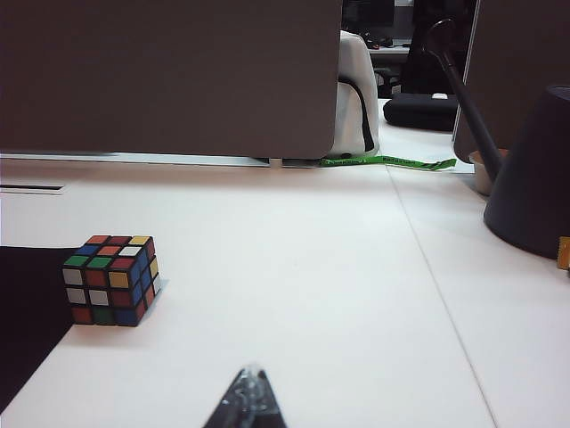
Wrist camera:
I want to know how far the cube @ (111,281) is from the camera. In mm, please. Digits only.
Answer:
334
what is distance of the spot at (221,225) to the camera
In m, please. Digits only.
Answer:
0.525
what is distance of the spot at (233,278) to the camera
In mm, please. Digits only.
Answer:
420
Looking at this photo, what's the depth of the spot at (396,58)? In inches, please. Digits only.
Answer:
136.9
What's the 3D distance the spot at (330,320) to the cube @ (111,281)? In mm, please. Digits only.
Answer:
190
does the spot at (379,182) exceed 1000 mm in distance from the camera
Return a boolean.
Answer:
False
